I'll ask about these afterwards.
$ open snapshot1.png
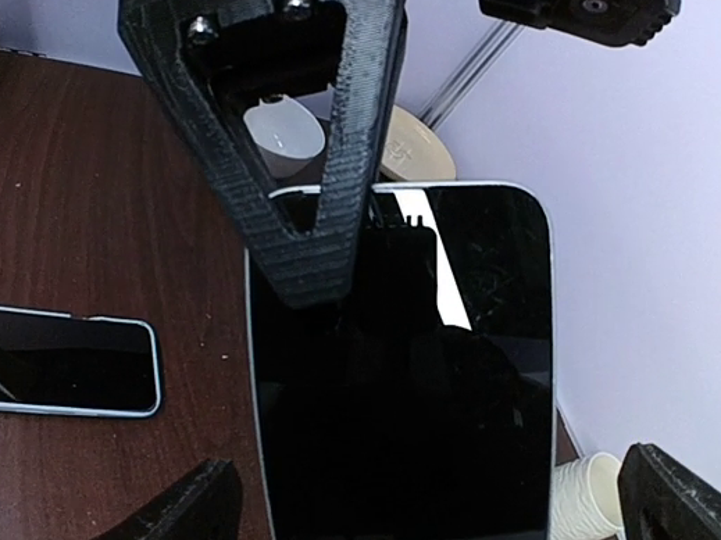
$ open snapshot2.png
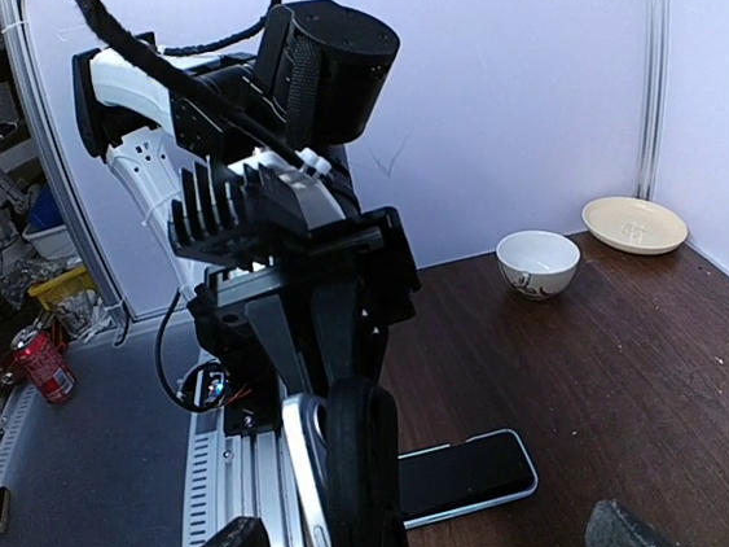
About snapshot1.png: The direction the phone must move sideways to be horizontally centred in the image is right.
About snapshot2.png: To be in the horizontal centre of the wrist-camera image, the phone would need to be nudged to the left.
